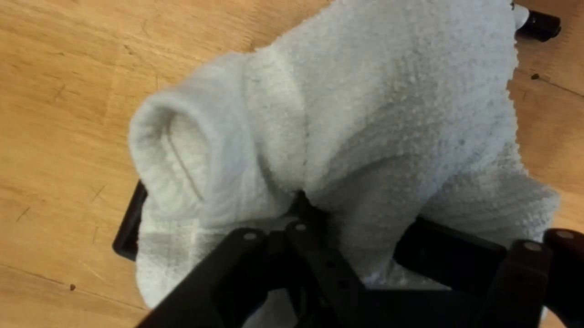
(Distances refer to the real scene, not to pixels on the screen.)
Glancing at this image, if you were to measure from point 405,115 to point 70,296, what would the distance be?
0.33 meters

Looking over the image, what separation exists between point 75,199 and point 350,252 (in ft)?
0.84

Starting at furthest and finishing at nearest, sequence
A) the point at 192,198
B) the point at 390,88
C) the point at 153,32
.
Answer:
the point at 153,32 → the point at 192,198 → the point at 390,88

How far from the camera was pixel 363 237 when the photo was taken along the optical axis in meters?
0.13

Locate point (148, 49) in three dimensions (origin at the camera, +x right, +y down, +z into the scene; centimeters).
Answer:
(-11.3, -9.1, 26.1)

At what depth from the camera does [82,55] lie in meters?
0.26

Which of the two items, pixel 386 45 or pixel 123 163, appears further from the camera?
pixel 123 163

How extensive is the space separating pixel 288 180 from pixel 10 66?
10.59 inches

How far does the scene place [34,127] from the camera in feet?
0.90

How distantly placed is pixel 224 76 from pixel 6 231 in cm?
28.5

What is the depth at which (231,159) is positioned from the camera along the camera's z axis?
125 mm

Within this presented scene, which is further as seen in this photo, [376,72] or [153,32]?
[153,32]

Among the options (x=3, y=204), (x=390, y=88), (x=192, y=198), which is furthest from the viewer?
(x=3, y=204)

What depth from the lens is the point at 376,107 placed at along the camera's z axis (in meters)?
0.11

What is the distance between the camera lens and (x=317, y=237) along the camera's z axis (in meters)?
0.12

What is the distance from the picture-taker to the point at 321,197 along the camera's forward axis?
5.13 inches

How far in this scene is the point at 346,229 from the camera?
0.13 m

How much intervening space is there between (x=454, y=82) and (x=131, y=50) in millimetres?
242

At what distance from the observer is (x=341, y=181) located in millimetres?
125

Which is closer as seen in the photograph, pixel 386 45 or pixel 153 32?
pixel 386 45

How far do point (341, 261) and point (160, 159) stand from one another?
82mm

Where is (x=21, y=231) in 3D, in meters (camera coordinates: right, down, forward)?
(-0.235, 0.057, 0.290)

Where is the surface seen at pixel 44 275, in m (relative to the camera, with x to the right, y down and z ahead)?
(-0.221, 0.098, 0.297)
